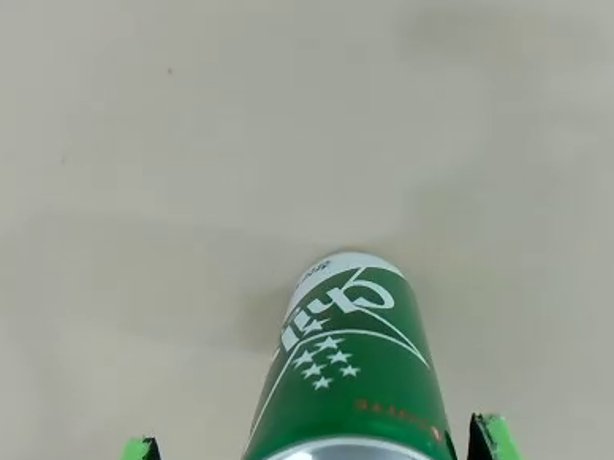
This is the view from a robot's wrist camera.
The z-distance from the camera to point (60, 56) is 8.7 inches.
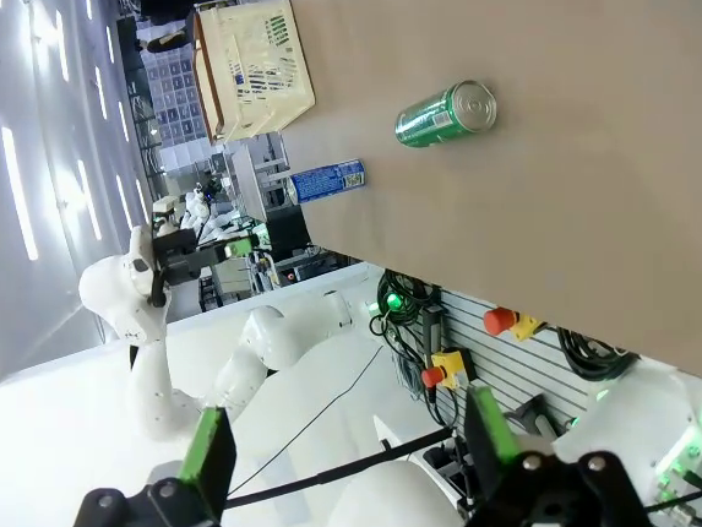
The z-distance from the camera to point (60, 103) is 140.9 inches.
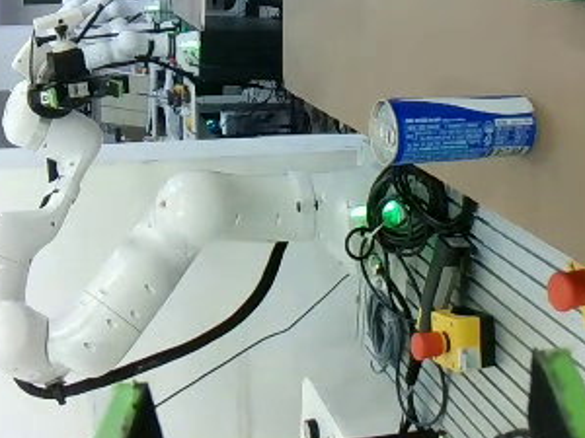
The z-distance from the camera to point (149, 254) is 40.9 inches.
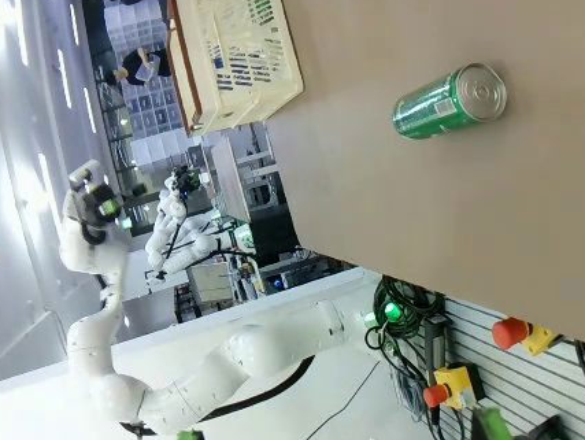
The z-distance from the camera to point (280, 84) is 35.6 inches.
